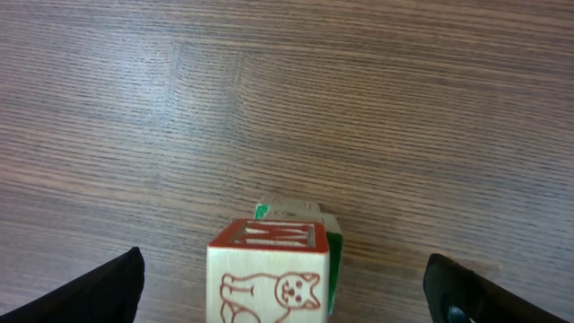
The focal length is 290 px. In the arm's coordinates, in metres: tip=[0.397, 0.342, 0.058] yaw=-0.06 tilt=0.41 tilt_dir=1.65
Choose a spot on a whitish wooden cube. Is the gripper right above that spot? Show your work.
Whitish wooden cube: pixel (267, 255)
Spot straight below the gripper: (283, 267)
Offset right in the picture: about -0.003 m
Offset up in the picture: about 0.011 m
Picture right, in the arm's axes = (cos(yaw), sin(yaw)) = (cos(-0.06), sin(-0.06)) = (0.998, -0.060)
Picture up, in the arm's axes = (-sin(yaw), cos(yaw)) = (0.060, 0.998)
Move = offset right * picture right + offset up * picture up = -0.003 * (0.998, -0.060) + 0.011 * (0.060, 0.998) = (-0.002, 0.011) m
New position = tip + move = (0.397, 0.342) + (-0.002, 0.011) = (0.395, 0.353) m
Distance to move = sqrt((-0.002)^2 + 0.011^2) = 0.011 m
Lined up (within 0.02 m)? 0.011 < 0.02, so yes
